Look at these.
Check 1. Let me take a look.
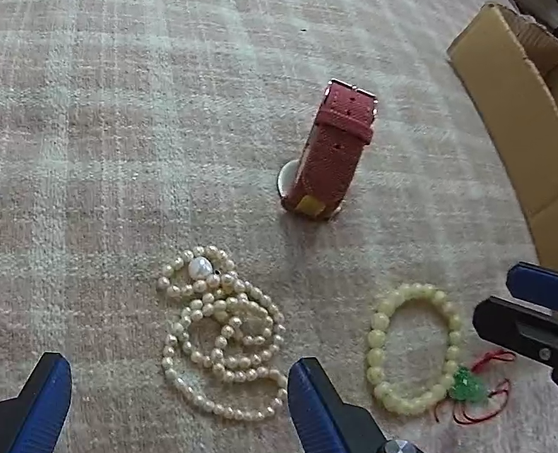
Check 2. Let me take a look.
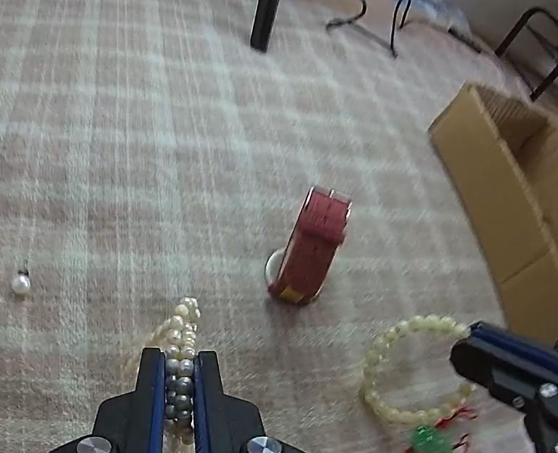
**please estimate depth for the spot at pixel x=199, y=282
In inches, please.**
8.0

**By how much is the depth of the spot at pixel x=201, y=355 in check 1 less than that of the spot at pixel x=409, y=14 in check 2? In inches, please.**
16.4

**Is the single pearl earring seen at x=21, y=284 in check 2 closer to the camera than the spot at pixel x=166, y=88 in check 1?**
yep

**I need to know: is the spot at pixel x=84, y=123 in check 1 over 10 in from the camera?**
nope

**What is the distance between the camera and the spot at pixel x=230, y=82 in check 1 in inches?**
8.3

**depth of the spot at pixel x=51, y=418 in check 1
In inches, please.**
3.5

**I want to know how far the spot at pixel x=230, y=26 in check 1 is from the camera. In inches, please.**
9.1

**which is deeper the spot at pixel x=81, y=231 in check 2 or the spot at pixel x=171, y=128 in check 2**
spot at pixel x=171, y=128 in check 2

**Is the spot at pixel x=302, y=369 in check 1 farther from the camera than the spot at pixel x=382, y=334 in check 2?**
nope

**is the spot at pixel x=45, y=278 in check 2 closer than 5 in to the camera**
nope

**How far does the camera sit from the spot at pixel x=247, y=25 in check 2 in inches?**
14.1

